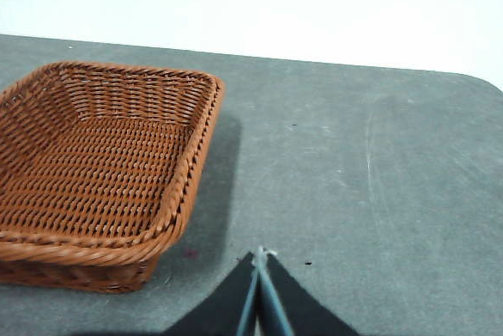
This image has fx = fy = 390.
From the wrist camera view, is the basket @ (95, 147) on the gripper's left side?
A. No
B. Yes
B
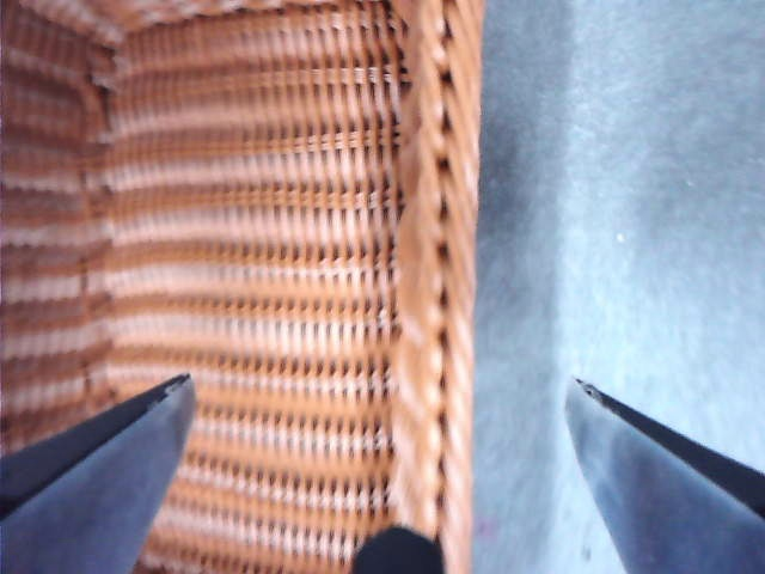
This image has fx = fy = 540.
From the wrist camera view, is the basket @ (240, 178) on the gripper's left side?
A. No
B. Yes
B
